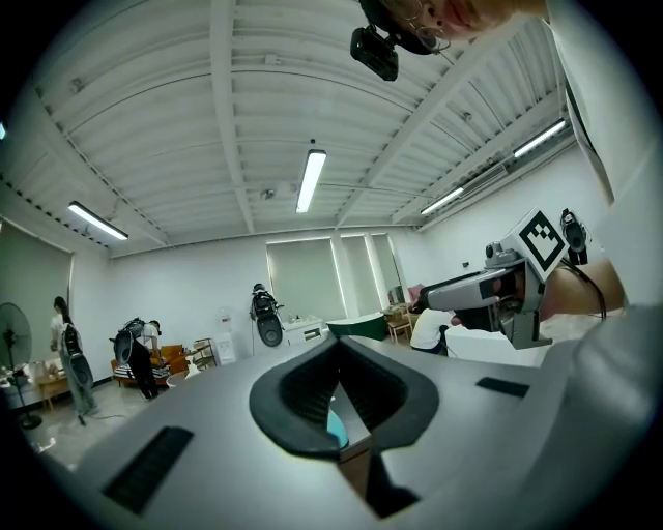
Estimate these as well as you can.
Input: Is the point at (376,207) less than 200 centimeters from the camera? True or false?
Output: false
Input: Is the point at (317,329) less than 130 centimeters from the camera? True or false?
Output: false
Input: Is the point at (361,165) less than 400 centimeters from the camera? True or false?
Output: true
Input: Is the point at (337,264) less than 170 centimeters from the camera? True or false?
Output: false
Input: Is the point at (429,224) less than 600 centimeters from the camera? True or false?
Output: true
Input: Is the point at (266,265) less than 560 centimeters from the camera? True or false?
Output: true
